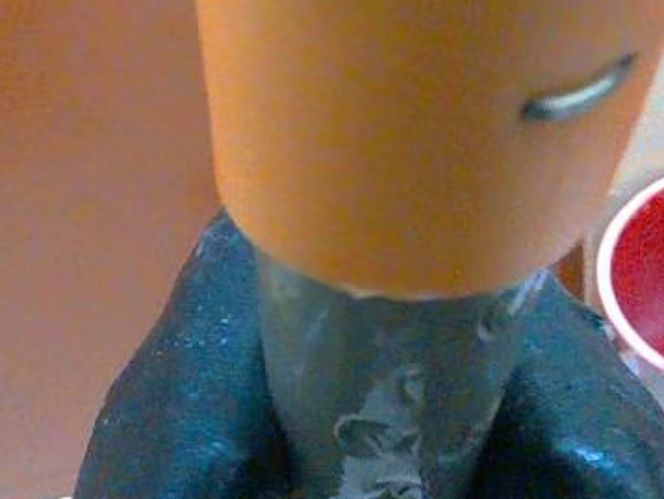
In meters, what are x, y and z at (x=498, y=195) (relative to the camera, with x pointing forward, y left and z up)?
(0.053, -0.011, 0.004)

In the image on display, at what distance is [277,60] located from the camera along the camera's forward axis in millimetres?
49

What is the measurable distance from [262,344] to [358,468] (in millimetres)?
13

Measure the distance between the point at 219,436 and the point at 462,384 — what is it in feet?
0.062

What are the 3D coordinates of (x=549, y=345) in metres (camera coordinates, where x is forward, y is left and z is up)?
(0.068, -0.019, -0.008)

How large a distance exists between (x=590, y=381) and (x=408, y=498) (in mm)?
18

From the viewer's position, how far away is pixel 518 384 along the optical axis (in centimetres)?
6.5

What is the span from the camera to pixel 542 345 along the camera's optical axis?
68 millimetres

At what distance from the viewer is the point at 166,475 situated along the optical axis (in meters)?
0.057

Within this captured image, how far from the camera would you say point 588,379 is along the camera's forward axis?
2.55 inches

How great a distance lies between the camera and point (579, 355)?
6.7 cm

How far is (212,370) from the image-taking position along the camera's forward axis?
0.205ft

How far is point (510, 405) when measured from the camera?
65mm

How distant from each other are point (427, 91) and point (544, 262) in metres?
0.018

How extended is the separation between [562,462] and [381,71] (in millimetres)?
34

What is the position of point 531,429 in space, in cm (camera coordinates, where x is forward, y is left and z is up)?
(6.3, -1.6, -1.4)

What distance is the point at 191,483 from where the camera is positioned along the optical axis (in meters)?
0.057

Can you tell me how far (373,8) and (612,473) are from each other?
0.129 feet
